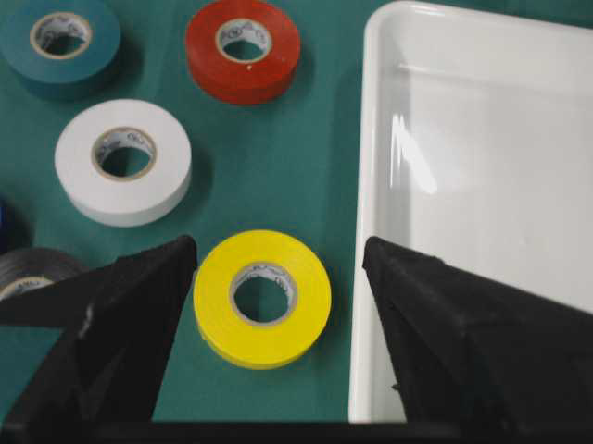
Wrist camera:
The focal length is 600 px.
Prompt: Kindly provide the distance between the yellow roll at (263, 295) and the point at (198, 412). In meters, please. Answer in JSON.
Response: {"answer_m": 0.072}

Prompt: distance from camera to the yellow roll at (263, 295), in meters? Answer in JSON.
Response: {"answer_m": 0.342}

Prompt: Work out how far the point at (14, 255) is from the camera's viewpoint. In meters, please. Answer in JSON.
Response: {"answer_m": 0.317}

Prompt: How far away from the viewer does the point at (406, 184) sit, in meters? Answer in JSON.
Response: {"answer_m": 0.381}

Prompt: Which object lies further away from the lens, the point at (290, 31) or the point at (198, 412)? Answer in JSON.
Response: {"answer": "point at (290, 31)"}

